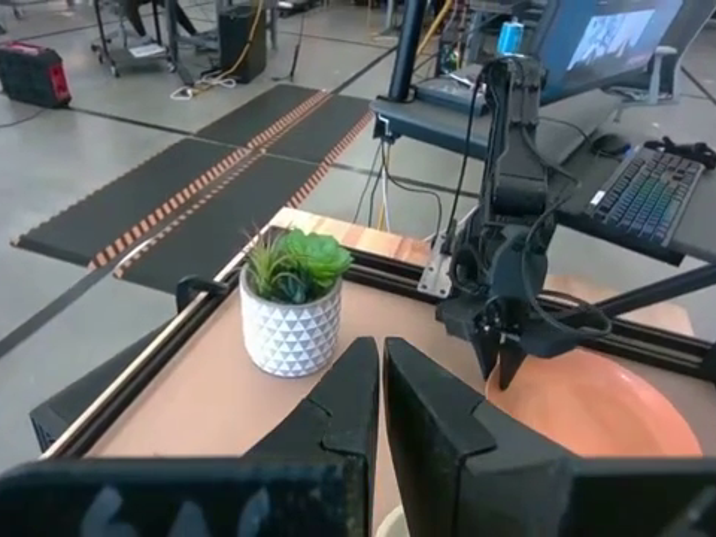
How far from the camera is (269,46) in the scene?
17.826 ft

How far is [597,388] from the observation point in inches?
30.62

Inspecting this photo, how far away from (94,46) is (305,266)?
538.1cm

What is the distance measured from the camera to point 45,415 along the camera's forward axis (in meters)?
0.990

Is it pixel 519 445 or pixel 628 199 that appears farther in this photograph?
pixel 628 199

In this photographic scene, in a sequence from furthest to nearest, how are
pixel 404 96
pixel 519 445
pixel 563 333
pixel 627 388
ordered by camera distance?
pixel 404 96, pixel 627 388, pixel 563 333, pixel 519 445

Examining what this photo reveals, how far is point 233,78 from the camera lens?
15.548 feet

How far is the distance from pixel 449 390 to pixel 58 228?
9.564ft

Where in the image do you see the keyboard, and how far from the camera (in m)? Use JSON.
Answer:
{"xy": [643, 188], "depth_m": 1.350}

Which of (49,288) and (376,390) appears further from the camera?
(49,288)

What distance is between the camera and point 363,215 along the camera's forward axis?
9.568 ft

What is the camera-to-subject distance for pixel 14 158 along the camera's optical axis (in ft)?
10.037

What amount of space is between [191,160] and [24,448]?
7.332ft

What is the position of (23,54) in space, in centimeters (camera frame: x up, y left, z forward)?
(166.1, 260.0, 361.4)

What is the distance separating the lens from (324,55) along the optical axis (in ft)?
17.980

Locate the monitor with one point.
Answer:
(616, 36)

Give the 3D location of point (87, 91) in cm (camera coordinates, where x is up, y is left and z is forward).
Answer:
(154.9, 237.5, 411.6)

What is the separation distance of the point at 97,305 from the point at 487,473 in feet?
7.632

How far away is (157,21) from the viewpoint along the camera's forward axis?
15.301 ft
